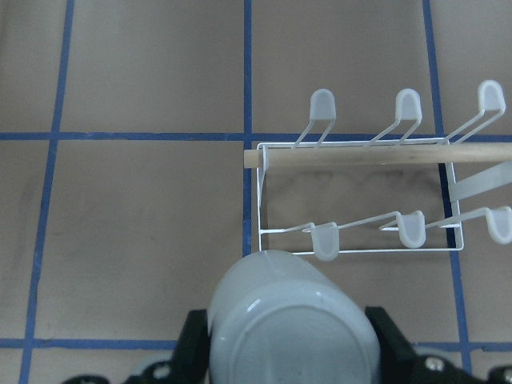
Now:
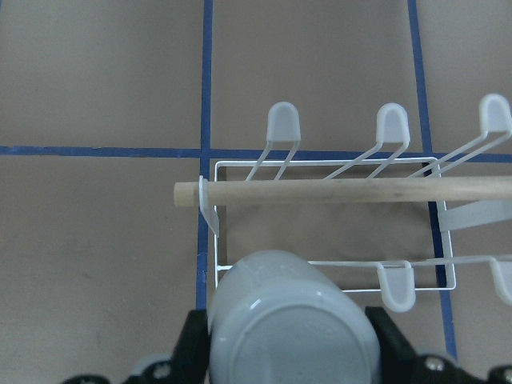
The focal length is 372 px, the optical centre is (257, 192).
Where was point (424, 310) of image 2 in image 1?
[436, 267]
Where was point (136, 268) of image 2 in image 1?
[193, 232]
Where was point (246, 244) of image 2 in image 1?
[283, 212]
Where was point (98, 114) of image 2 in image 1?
[157, 105]
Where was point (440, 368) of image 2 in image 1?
on the gripper
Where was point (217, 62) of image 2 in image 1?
[256, 59]
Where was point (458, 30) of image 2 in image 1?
[467, 26]
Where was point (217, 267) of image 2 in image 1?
[260, 231]
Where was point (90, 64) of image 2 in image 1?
[148, 63]
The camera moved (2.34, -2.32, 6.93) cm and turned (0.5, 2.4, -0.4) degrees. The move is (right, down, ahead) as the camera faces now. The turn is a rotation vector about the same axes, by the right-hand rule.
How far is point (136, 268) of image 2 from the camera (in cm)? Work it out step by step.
Same point in image 1: (193, 232)
Lens distortion: small
Corrected for the turn = (193, 232) rotated by (-0.5, -2.4, 0.4) degrees = (176, 235)
Shift in x = 176 - 136 = 40 px
Pixels from centre = 176 - 257 = -81 px
Depth = (focal length × move right - pixels from centre × move ahead) / shift = (372 × 2.34 - (-81) × 6.93) / 40 = (870.48 - (-561.33)) / 40 = 1431.81 / 40 = 35.8 cm
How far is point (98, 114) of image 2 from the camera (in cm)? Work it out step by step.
Same point in image 1: (157, 105)
Lens distortion: small
Corrected for the turn = (157, 105) rotated by (-0.5, -2.4, 0.4) degrees = (141, 107)
Shift in x = 141 - 98 = 43 px
Pixels from centre = 141 - 257 = -116 px
Depth = (focal length × move right - pixels from centre × move ahead) / shift = (372 × 2.34 - (-116) × 6.93) / 43 = (870.48 - (-803.88)) / 43 = 1674.36 / 43 = 38.9 cm
